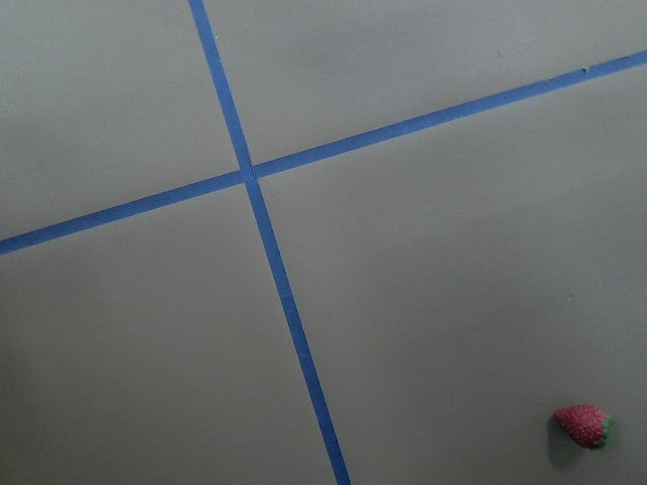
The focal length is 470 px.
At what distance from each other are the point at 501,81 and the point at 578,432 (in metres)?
0.262

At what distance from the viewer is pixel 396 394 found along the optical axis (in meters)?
0.353

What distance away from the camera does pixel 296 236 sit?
34.8 cm

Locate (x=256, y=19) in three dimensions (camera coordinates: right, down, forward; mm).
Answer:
(-50, -165, 344)

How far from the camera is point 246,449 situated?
1.141 ft

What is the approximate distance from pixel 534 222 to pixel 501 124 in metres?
0.078

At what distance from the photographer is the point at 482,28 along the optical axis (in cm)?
35.2

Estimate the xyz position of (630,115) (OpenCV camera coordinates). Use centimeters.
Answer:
(23.4, -9.9, 35.8)

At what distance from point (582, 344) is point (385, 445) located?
169mm

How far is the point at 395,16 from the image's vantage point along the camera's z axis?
0.349 metres

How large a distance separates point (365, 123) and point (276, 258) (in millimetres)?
120

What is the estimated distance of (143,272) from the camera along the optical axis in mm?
343

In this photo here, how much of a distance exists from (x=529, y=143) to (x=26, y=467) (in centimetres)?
44.2

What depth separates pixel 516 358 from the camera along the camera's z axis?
1.169 feet

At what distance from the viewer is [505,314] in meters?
0.356

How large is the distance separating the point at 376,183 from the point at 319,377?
0.150 m

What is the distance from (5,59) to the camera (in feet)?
1.106

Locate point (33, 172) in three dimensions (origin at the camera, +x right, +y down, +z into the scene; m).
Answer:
(-0.210, -0.053, 0.339)
